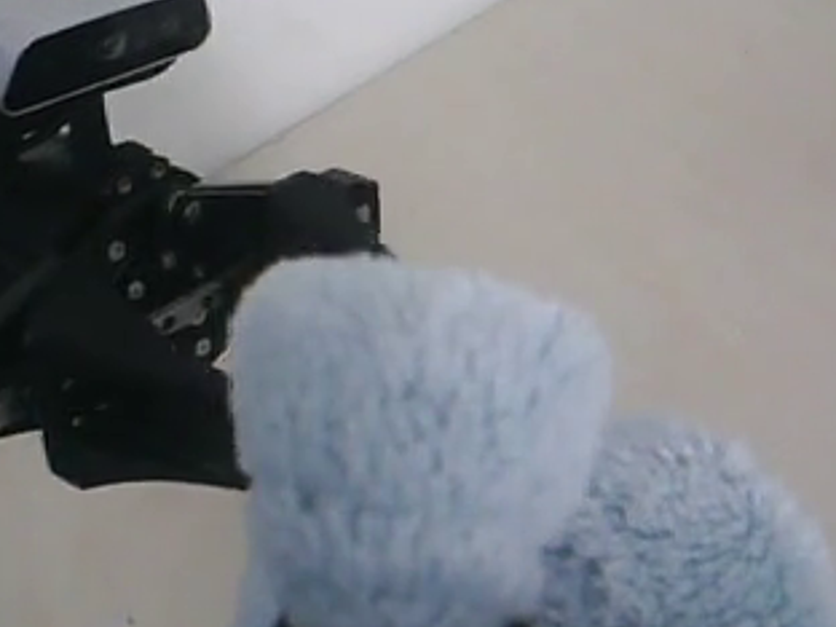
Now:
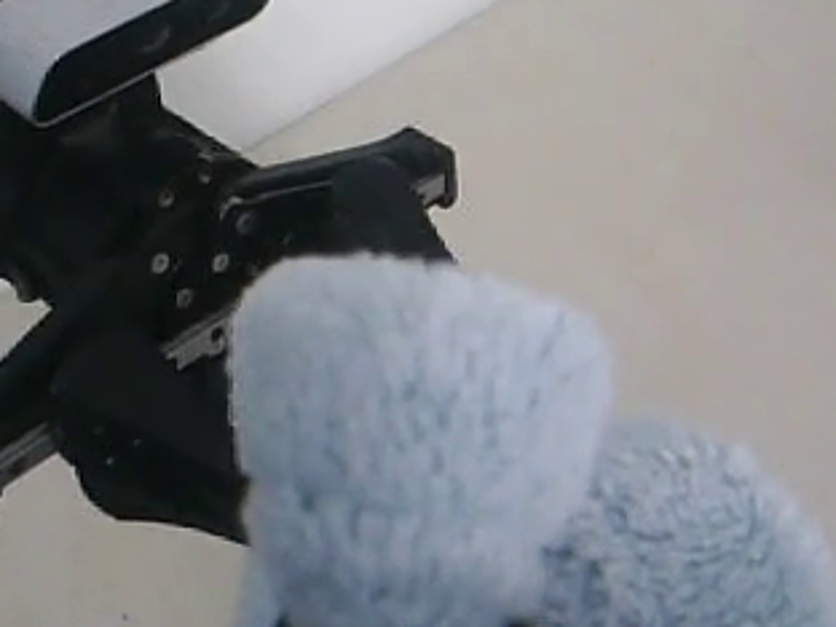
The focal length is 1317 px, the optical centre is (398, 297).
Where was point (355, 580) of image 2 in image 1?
moved
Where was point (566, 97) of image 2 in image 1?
[567, 98]
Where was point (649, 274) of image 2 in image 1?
[651, 273]
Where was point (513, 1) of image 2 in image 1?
[513, 3]
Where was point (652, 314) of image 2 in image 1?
[654, 313]
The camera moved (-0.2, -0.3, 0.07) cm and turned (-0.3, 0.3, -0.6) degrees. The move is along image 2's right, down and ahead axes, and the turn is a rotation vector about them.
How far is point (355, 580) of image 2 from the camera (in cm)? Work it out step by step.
Same point in image 1: it moved, so can't triangulate
Depth ≈ 9.8 cm
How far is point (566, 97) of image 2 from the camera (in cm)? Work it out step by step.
Same point in image 1: (567, 98)
Lens distortion: small
Without the rotation = (567, 98) rotated by (0.3, -0.3, 0.6) degrees = (562, 93)
Parallax in x = 562 - 566 = -4 px, too small to triangulate
Depth ≈ 81.4 cm
